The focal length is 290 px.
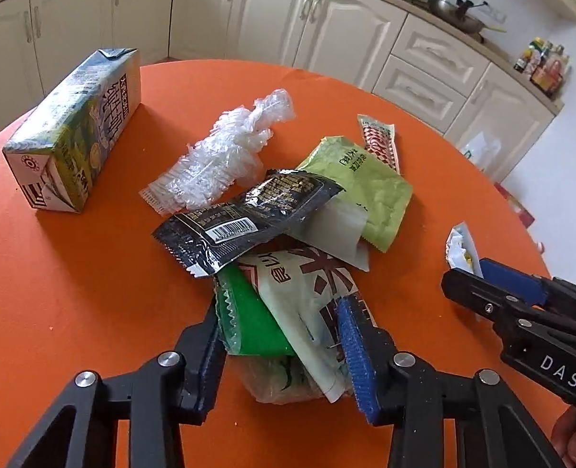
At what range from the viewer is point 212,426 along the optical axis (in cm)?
11.9

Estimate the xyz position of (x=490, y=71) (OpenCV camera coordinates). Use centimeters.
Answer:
(95.0, -75.3, 103.3)

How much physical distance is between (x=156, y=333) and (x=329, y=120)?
9.61 inches

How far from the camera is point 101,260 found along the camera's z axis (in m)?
0.149

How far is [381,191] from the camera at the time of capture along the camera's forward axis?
0.635 feet

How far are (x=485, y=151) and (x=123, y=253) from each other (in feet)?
4.449

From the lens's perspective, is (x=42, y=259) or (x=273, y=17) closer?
(x=42, y=259)

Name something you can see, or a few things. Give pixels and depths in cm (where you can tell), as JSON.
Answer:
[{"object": "crumpled clear plastic wrap", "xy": [226, 153]}, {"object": "black sachet", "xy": [245, 219]}, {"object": "drink carton", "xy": [79, 134], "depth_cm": 13.1}, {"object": "green wrapper", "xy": [250, 319], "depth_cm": 10.3}, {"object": "pale printed packet", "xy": [307, 300], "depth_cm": 11.3}]

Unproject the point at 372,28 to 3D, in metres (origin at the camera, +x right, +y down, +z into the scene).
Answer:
(0.403, -0.963, 1.147)

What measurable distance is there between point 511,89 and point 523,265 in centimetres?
134.3

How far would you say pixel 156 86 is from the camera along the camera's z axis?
253 millimetres

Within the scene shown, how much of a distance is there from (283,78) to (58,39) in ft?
4.108

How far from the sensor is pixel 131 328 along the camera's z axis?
13.5cm

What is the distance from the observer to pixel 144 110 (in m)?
0.227

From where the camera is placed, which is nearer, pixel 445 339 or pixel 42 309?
pixel 42 309

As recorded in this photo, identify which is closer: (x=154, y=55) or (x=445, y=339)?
(x=445, y=339)

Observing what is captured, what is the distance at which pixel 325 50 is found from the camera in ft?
4.341

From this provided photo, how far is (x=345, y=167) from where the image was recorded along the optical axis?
0.190 metres
